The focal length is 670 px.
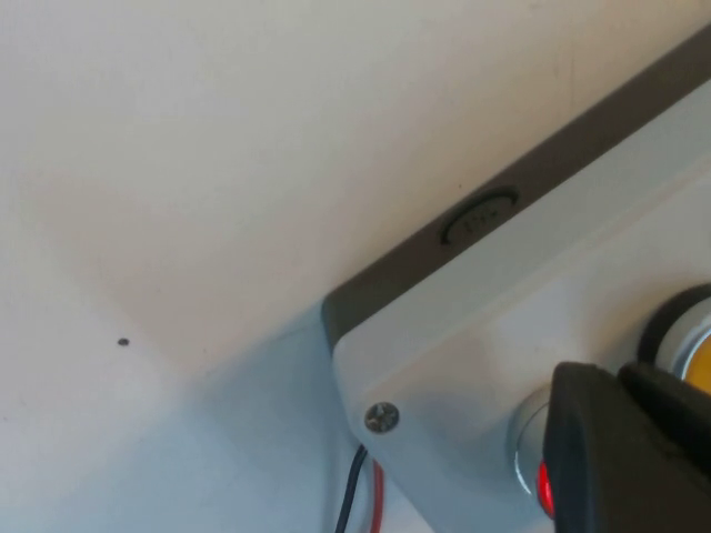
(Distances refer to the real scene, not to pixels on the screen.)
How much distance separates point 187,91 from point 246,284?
2.13 inches

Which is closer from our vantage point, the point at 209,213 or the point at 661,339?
the point at 661,339

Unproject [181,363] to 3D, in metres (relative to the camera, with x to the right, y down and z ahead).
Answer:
(-0.051, 0.026, 0.195)

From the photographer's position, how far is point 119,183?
18.1cm

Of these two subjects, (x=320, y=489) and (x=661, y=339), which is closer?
(x=661, y=339)

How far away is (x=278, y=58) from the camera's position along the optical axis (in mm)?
177

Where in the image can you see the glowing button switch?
(546, 486)

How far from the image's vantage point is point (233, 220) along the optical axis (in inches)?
7.34

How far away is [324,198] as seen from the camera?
18.7cm

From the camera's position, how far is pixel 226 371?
0.197 metres

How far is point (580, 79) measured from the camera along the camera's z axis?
0.186 m

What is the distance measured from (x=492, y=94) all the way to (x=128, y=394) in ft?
0.437

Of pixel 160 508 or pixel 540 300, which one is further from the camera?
pixel 160 508

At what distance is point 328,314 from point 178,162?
0.057 meters

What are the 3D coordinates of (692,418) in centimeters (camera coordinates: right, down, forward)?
(4.7, 2.0, 9.5)

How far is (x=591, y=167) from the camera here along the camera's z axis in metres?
0.152

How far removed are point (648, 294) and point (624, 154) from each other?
0.107 feet

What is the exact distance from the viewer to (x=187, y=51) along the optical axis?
17.5 cm
